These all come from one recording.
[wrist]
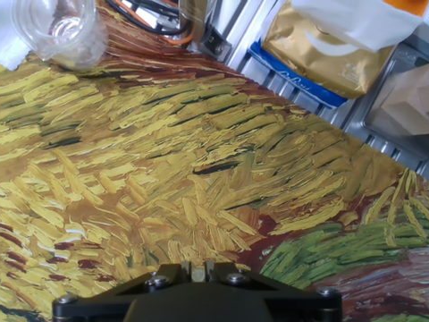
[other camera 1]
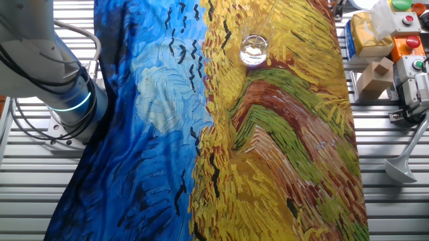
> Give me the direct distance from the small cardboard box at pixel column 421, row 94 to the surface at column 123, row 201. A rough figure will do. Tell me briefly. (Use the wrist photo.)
roughly 381mm
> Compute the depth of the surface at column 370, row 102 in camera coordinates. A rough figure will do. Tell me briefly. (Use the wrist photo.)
549mm from the camera.
